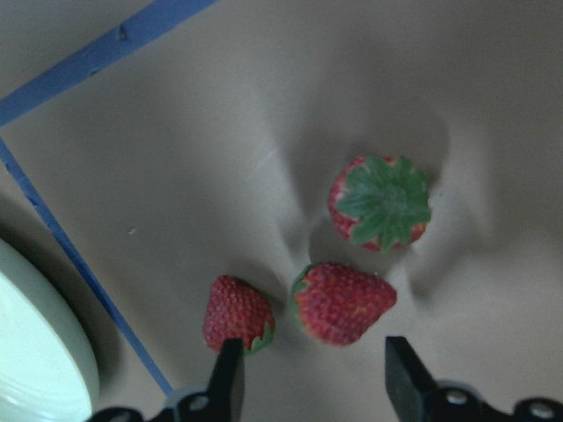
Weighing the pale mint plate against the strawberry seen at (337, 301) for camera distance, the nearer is the strawberry.
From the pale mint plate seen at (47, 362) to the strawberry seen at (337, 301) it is 9 in.
